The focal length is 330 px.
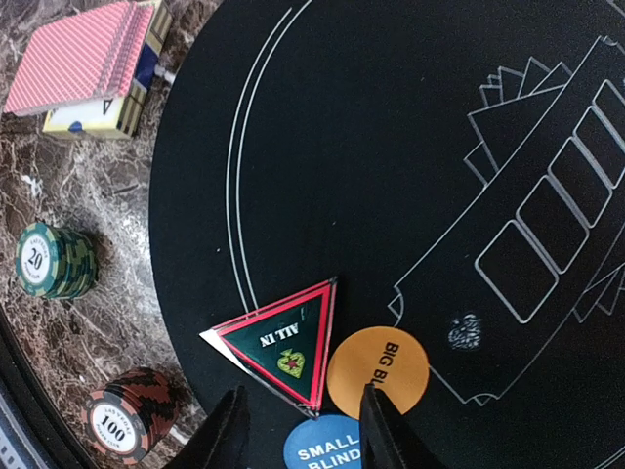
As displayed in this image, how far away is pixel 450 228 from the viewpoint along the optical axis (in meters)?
0.15

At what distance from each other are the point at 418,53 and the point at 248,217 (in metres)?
0.13

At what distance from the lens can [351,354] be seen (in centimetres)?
14.6

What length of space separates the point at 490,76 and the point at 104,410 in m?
0.26

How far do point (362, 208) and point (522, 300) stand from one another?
9.7 cm

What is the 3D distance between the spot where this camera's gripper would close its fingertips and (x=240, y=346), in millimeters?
66

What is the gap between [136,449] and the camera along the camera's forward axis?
4.69 inches

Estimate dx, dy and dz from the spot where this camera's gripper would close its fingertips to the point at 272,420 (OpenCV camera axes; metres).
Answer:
(-0.016, 0.041, 0.056)

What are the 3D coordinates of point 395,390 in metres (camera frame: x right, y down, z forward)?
(0.044, 0.073, 0.143)

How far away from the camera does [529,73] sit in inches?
5.98

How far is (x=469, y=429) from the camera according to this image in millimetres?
140

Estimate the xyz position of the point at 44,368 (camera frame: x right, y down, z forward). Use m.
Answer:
(-0.175, 0.090, 0.166)

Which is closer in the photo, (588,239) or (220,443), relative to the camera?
(220,443)

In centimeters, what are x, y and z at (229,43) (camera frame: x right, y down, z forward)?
(-4.3, -11.1, 16.8)

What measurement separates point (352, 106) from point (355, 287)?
0.293ft

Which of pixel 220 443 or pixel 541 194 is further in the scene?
pixel 541 194

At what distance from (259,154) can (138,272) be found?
0.09 metres

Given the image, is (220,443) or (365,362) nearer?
(220,443)

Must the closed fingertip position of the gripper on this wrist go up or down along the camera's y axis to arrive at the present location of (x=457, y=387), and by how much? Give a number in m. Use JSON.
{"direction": "down", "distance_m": 0.024}

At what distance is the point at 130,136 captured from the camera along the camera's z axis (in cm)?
16.7

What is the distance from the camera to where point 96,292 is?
0.17 metres

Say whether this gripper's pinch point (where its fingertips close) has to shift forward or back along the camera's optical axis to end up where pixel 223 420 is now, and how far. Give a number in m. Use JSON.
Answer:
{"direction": "back", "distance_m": 0.022}

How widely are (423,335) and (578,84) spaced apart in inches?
7.35

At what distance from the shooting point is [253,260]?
0.516 feet

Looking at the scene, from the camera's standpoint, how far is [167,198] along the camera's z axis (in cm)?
16.4
